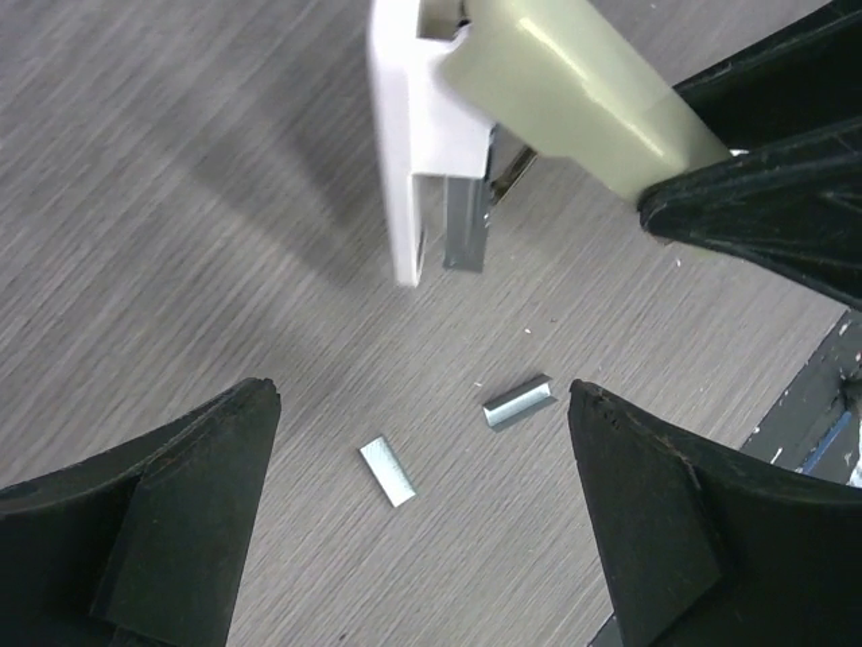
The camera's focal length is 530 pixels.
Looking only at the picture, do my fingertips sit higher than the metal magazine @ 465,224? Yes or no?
No.

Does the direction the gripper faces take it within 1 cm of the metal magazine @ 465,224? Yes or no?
No.

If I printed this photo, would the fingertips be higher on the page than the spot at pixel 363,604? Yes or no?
Yes.

